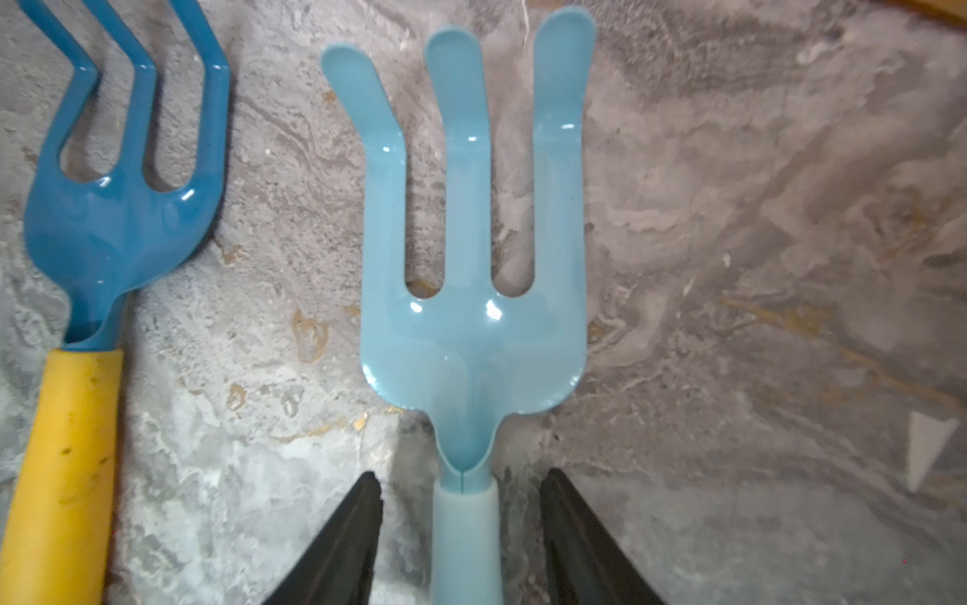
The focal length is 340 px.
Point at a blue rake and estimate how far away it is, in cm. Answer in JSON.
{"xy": [471, 356], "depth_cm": 9.6}
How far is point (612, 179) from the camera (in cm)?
10.0
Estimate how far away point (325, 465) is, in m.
0.11
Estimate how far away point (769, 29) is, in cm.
9.5
